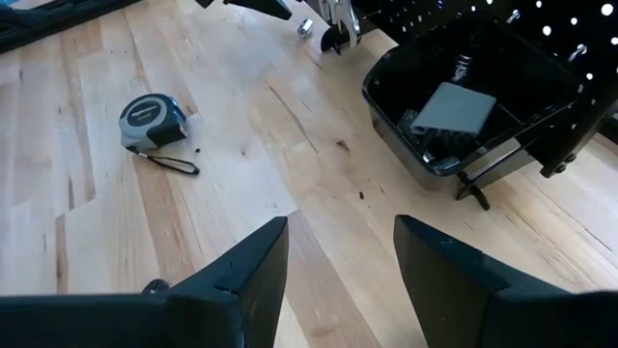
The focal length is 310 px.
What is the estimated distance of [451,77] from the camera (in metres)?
0.247

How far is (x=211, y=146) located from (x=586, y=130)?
1.053 ft

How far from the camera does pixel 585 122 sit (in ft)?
0.669

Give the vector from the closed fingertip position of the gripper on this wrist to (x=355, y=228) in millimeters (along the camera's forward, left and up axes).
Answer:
(158, -25, -28)

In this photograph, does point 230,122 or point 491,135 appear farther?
point 230,122

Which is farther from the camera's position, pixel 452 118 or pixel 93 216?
pixel 93 216

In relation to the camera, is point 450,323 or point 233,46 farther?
point 233,46

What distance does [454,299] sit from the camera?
2.73 inches

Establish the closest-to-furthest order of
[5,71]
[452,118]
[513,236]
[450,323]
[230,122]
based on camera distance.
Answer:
[450,323] < [452,118] < [513,236] < [230,122] < [5,71]

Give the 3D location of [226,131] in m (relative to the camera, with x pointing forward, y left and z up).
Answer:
(0.349, 0.098, 0.047)

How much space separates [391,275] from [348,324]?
4.9cm

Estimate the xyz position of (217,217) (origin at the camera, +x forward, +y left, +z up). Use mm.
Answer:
(290, 90, -40)

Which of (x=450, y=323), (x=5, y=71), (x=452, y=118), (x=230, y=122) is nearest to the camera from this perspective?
(x=450, y=323)

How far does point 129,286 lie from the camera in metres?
0.264

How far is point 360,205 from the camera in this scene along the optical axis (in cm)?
27.8

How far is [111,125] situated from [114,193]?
10.8 centimetres

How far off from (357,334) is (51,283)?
270 mm

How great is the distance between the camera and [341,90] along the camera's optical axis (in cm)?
36.1

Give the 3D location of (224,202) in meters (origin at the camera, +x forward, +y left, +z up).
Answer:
(0.298, 0.086, -0.027)

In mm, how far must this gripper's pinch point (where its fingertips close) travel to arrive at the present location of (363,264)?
153

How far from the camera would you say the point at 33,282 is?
27.8 centimetres

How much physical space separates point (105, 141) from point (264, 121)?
0.192 m

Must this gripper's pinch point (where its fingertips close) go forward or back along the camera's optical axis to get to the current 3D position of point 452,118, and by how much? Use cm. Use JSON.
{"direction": "forward", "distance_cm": 11.1}

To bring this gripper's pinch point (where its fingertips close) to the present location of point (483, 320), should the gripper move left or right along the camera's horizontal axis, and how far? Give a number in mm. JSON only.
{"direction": "right", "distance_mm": 22}

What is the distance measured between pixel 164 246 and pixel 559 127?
33.2 centimetres

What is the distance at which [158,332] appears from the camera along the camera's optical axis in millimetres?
36

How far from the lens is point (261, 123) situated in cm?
34.8
